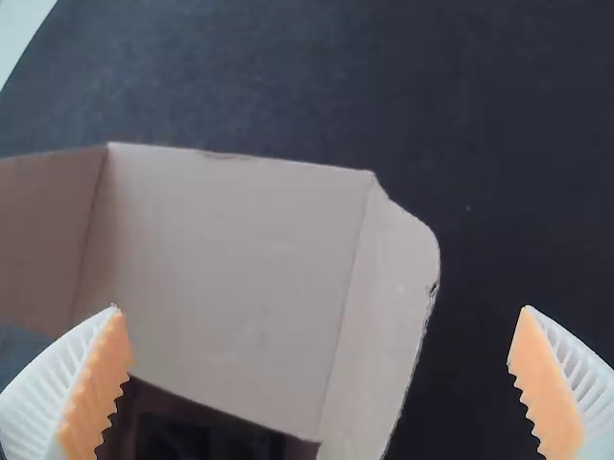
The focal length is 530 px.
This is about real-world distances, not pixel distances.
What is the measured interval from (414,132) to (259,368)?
0.716 ft

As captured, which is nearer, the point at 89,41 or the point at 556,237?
the point at 556,237

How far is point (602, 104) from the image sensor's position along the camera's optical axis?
345 millimetres

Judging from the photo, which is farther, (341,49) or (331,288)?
(341,49)

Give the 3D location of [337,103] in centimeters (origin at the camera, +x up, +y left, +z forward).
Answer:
(10.9, -1.8, 40.3)

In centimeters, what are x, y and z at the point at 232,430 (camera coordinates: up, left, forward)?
(-11.6, 5.0, 30.3)

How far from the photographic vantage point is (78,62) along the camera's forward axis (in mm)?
523

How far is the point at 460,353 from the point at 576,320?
0.080 metres

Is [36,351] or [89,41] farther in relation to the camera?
[89,41]

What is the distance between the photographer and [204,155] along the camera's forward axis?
0.885 ft

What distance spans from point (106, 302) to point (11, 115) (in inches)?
16.00

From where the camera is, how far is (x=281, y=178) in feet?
0.831

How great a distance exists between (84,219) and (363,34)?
0.923 ft

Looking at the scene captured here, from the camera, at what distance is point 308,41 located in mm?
437

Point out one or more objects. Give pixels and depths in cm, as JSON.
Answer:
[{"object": "lid", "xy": [241, 278], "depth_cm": 25.2}, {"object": "dark fan", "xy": [193, 436], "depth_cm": 30.6}]

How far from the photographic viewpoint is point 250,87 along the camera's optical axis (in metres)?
0.432

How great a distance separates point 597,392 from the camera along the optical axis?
94 millimetres

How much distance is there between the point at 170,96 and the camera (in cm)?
45.4
